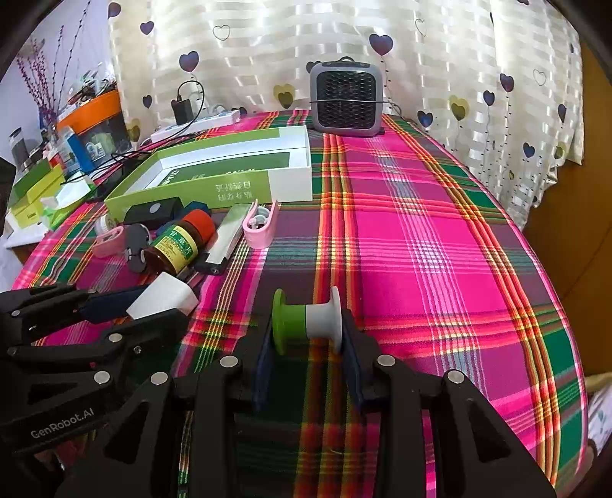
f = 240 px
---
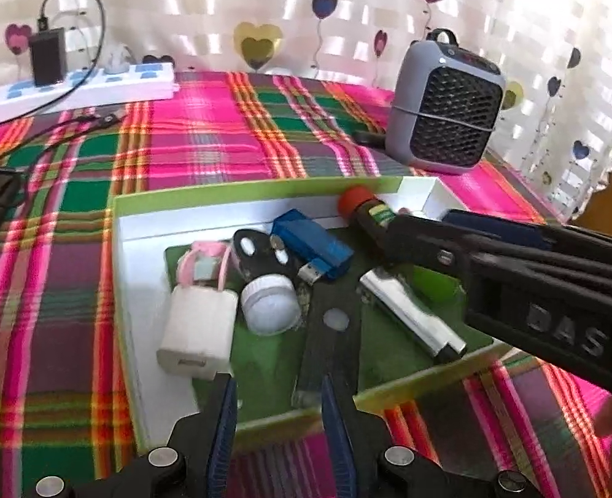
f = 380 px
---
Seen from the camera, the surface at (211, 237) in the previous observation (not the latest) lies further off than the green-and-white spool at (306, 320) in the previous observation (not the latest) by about 2.8 inches.
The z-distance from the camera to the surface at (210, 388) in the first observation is 2.5 inches.
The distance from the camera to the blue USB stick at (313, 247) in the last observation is 8.8 inches.
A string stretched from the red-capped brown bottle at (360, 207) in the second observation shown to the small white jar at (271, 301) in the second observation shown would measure 3.9 inches.
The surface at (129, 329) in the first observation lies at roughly 3.4 inches from the camera.
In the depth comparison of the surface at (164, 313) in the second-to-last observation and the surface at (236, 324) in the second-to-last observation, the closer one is the surface at (164, 313) in the second-to-last observation.
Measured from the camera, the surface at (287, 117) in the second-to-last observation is 19.0 inches away.
